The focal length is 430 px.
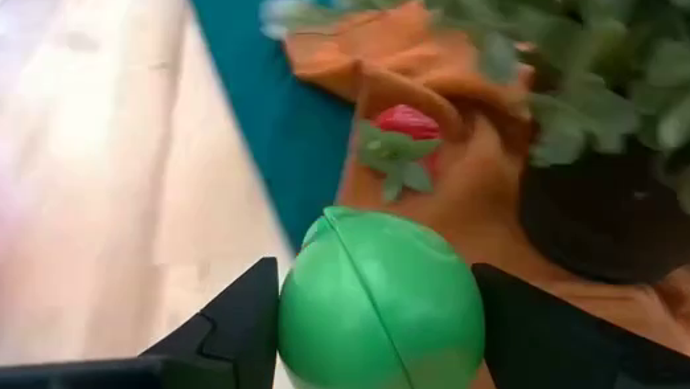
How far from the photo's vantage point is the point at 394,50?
0.249m

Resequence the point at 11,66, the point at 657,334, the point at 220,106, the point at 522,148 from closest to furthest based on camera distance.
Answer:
the point at 657,334, the point at 522,148, the point at 220,106, the point at 11,66

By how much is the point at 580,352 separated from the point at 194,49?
27.0cm

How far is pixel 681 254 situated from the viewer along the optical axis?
0.140 meters

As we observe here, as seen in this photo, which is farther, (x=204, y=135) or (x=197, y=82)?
(x=197, y=82)

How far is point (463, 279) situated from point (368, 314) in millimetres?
24

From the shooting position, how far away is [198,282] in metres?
0.167

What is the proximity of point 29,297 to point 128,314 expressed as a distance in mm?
42

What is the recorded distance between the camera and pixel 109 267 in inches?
6.71

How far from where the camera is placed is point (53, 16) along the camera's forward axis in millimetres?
299

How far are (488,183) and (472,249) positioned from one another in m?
0.036

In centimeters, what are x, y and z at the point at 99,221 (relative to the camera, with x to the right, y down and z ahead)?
(-10.9, 1.2, 18.5)

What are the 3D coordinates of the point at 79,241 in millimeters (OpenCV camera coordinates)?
(-114, 20, 179)

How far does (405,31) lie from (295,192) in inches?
5.00

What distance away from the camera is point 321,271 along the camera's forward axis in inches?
3.45

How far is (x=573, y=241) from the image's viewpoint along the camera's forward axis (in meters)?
0.152

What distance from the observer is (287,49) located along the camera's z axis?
0.836 feet

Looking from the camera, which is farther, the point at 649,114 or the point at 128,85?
the point at 128,85

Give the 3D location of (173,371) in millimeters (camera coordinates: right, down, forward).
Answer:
(-17, 17, 41)

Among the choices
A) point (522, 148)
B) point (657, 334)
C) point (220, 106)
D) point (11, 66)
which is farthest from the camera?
point (11, 66)

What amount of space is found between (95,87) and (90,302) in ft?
0.469

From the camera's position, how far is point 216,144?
21.6 cm

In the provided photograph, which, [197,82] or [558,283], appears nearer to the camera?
[558,283]
